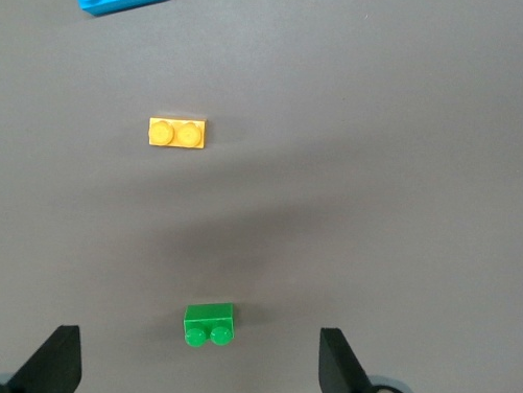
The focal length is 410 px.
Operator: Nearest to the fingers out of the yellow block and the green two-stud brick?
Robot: the yellow block
